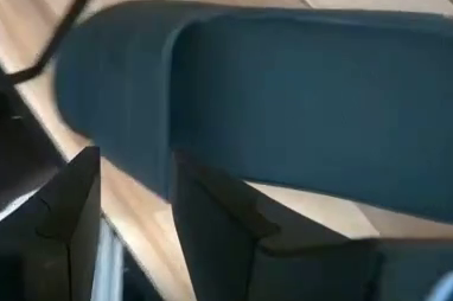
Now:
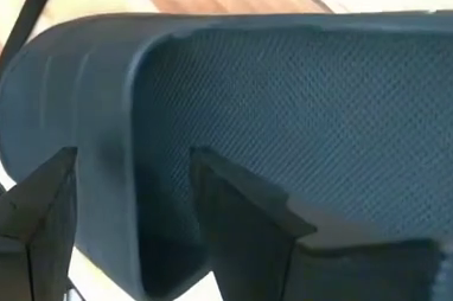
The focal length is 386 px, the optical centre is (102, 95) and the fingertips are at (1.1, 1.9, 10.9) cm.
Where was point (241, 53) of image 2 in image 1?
[250, 37]
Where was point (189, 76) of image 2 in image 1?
[211, 53]
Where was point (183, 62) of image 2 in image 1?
[206, 42]
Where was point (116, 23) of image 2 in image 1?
[155, 9]
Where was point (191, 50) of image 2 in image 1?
[213, 32]
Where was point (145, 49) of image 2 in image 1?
[177, 32]
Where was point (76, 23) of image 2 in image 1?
[123, 7]
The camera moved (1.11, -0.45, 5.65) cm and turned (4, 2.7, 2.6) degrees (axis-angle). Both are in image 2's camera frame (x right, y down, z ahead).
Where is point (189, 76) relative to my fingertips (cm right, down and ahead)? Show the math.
In image 1: (211, 53)
Lens distortion: small
Corrected for the turn = (211, 53) rotated by (-4, -2.7, -2.6) degrees = (190, 76)
Disparity in x = 190 - 189 = 1 px, too small to triangulate
Depth by eye ~ 14.2 cm
Right of the camera = (x - centre x) * depth / focal length = (189 - 102) * 14.2 / 386 = 3.2 cm
Down from the camera = (y - centre y) * depth / focal length = (76 - 95) * 14.2 / 386 = -0.7 cm
Offset = (right, down, depth) - fingertips = (3.2, -0.7, 14.2) - (1.1, 1.9, 10.9) = (2.1, -2.6, 3.3) cm
If I closed now, would that point be between the fingertips? no
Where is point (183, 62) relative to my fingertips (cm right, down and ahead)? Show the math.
In image 1: (206, 42)
Lens distortion: small
Corrected for the turn = (206, 42) rotated by (-4, -2.7, -2.6) degrees = (184, 66)
Disparity in y = 66 - 62 = 4 px, too small to triangulate
Depth by eye ~ 14.2 cm
Right of the camera = (x - centre x) * depth / focal length = (183 - 102) * 14.2 / 386 = 3.0 cm
Down from the camera = (y - centre y) * depth / focal length = (62 - 95) * 14.2 / 386 = -1.2 cm
Offset = (right, down, depth) - fingertips = (3.0, -1.2, 14.2) - (1.1, 1.9, 10.9) = (1.9, -3.1, 3.3) cm
If I closed now, would that point be between the fingertips? no
